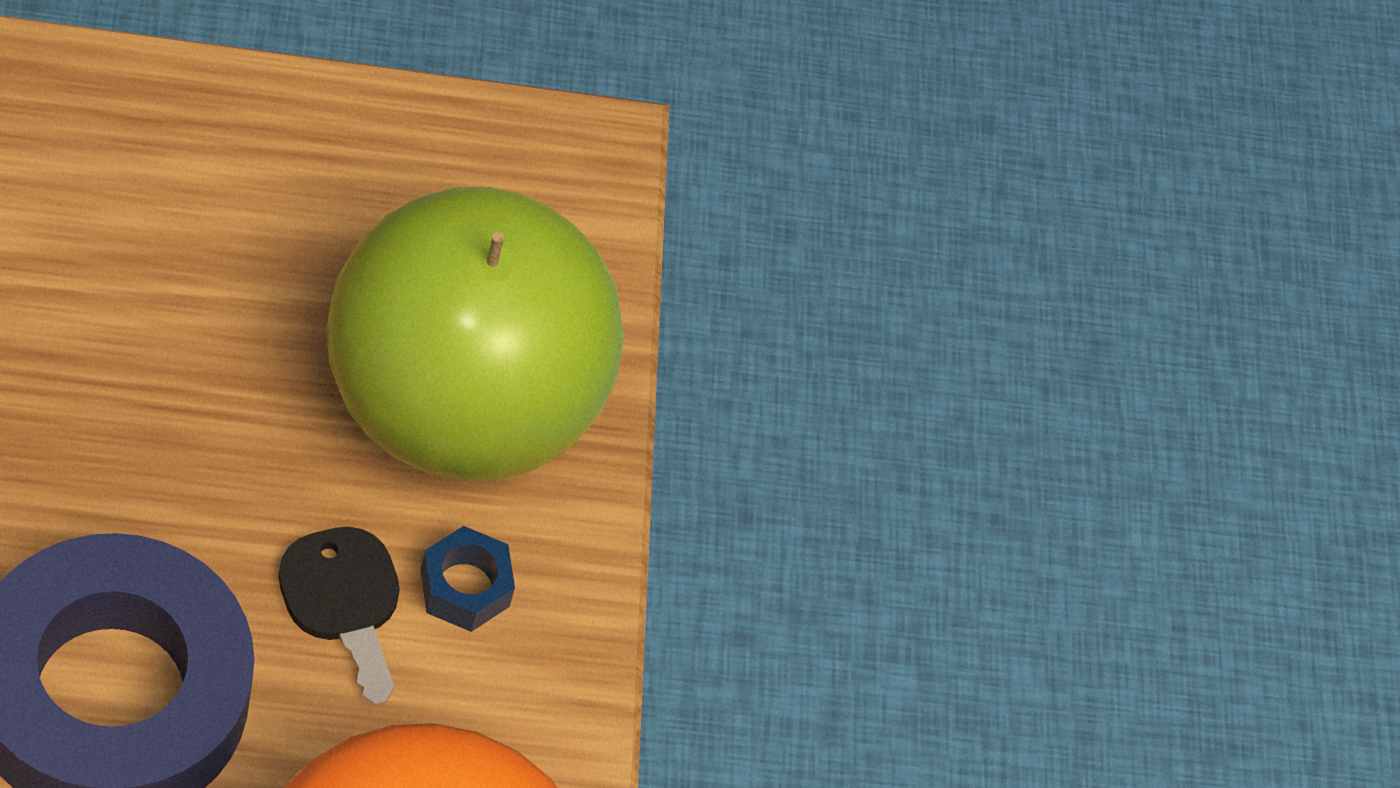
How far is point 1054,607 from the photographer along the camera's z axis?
70.29 inches

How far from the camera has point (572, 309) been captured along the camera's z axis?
2.336ft

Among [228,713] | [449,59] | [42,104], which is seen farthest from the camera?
[449,59]

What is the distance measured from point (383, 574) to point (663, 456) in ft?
3.472

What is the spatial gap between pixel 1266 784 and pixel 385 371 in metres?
1.134

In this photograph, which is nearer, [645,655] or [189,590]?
[189,590]

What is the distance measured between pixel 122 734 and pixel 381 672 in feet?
0.208

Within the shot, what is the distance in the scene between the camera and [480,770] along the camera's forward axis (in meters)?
0.646

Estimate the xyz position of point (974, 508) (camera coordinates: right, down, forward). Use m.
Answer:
(0.154, 0.064, 1.808)

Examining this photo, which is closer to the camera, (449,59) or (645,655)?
(645,655)

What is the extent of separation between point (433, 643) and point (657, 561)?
1027 mm

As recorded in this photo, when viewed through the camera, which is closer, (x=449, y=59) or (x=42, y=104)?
(x=42, y=104)

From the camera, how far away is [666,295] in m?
1.841

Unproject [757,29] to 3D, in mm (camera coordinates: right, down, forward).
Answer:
(35, -221, 1948)

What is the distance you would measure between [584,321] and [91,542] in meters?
0.119

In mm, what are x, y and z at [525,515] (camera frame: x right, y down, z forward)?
(-41, 28, 749)

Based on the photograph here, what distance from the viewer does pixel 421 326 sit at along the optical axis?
0.703 metres

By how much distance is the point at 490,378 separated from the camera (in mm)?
704

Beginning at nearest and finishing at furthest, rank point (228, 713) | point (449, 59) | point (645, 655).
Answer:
1. point (228, 713)
2. point (645, 655)
3. point (449, 59)

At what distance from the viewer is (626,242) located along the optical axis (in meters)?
0.792

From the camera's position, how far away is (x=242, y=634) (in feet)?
2.298

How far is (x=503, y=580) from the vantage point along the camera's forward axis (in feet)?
2.390

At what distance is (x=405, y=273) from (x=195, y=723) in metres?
0.108
